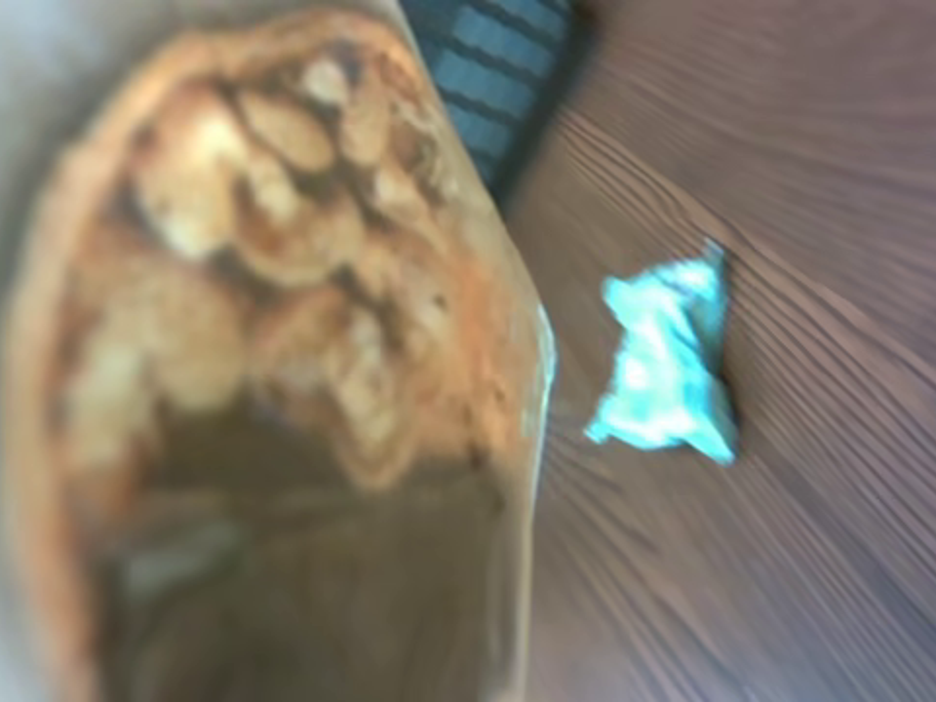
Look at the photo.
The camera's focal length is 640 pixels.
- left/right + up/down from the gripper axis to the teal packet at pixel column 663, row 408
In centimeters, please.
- Go 15.8 cm right and 10.4 cm down.
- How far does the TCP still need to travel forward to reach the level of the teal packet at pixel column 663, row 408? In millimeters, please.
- That'd be 233 mm.
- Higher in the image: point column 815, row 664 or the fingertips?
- The fingertips are higher in the image.
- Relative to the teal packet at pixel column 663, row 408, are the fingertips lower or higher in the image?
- The fingertips are lower in the image.
